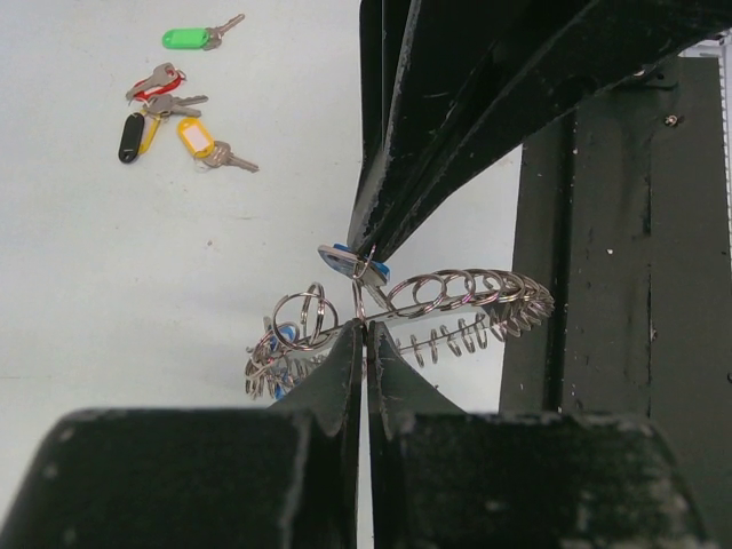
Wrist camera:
**how far away is the spot at pixel x=633, y=140 from the camera in this shot
Reply in plain English.**
I'd say 37.2 centimetres.

**The spot at pixel x=665, y=111 from the spot at pixel x=605, y=66, distance? Reply in plain English.**
~37.3 centimetres

**I'd like the distance from the camera to the spot at pixel x=665, y=111. Reply in plain English.**
About 37.8 centimetres from the camera.

**What is the distance between the camera and the spot at pixel x=412, y=140? Reply in plain English.**
10.6 centimetres or so.

**is the spot at pixel x=605, y=66 behind the spot at pixel x=695, y=261 depth-wise
Write 1 for yes and 0 for no.**
0

**From this vantage point, how far off is the spot at pixel x=264, y=236? Reply in plain English.**
The depth is 37.2 centimetres.

**Along the viewing direction, how far away is the spot at pixel x=204, y=231? Reply in plain English.**
37.7 centimetres.

